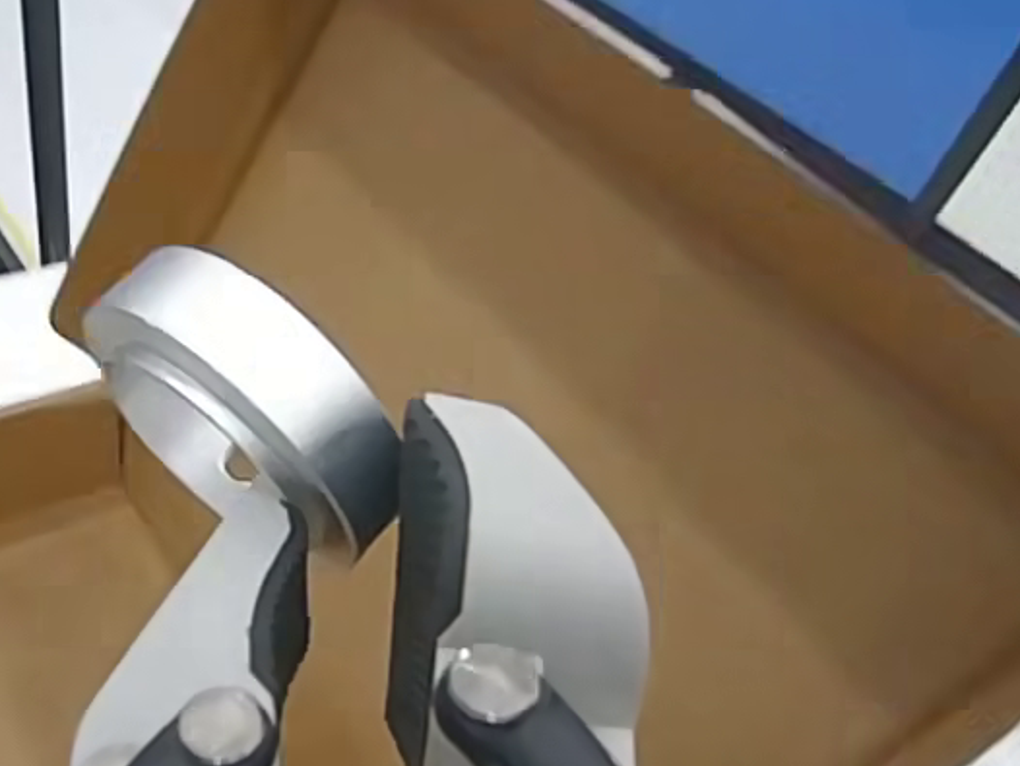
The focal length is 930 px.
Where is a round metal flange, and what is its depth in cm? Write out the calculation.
Position in the image: (233, 390)
Endpoints: (124, 280), (378, 534)
Span in the image = √((378 - 124)² + (534 - 280)²) = 359 px
Actual span ≈ 4.5 cm
Depth = focal length · actual span / span in the image = 930 · 4.5 / 359 = 11.7 cm
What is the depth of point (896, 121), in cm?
164.4
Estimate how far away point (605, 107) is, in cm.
22.9
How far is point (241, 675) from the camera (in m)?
0.093
